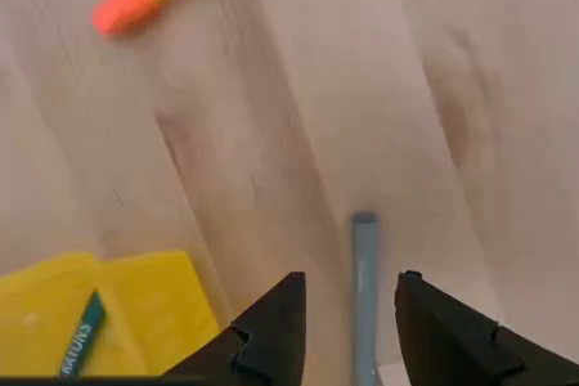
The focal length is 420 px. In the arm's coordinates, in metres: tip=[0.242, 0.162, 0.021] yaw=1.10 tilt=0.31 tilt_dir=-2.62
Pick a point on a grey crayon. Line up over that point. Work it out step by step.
Grey crayon: pixel (363, 310)
Going straight down, the gripper lands at: (372, 254)
Error right in the image ≈ -0.003 m
Error up in the image ≈ -0.021 m
Image right, in the arm's axes = (cos(yaw), sin(yaw)) = (cos(1.10), sin(1.10)) = (0.454, 0.891)
Image up, in the arm's axes = (-sin(yaw), cos(yaw)) = (-0.891, 0.454)
Move = error right × image right + error up × image up = -0.003 × (0.454, 0.891) + (-0.021) × (-0.891, 0.454) = (0.017, -0.012) m
Target = tip + move = (0.242, 0.162) + (0.017, -0.012) = (0.259, 0.150) m
Length of the move = √(0.017² + (-0.012)²) = 0.021 m
Lined up to begin with (within 0.02 m)? 0.021 ≥ 0.02, so no
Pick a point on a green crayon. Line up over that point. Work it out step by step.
Green crayon: pixel (76, 350)
Going straight down, the gripper lands at: (372, 254)
Error right in the image ≈ -0.120 m
Error up in the image ≈ -0.048 m
Image right, in the arm's axes = (cos(yaw), sin(yaw)) = (cos(1.10), sin(1.10)) = (0.454, 0.891)
Image up, in the arm's axes = (-sin(yaw), cos(yaw)) = (-0.891, 0.454)
Move = error right × image right + error up × image up = -0.120 × (0.454, 0.891) + (-0.048) × (-0.891, 0.454) = (-0.012, -0.129) m
Target = tip + move = (0.242, 0.162) + (-0.012, -0.129) = (0.230, 0.033) m
Length of the move = √((-0.012)² + (-0.129)²) = 0.130 m
Lined up to begin with (within 0.02 m)? 0.130 ≥ 0.02, so no
